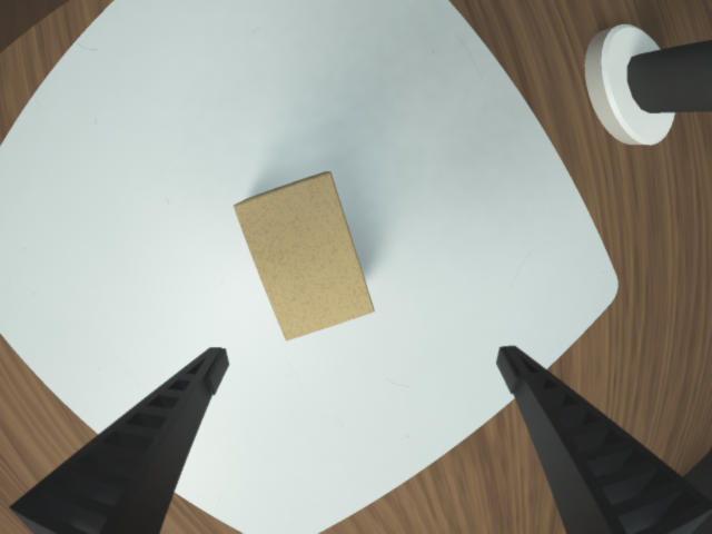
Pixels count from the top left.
### Would you say point column 630, row 7 lies more than 39 cm from where the camera is? Return a boolean.
false

### Would you say point column 69, row 354 lies more than 30 cm from where the camera is? Return a boolean.
false

### Would you say point column 329, row 290 lies more than 30 cm from where the camera is? Return a boolean.
false

### Would you say the box at column 305, row 255 lies more than 30 cm from where the camera is? Return a boolean.
false

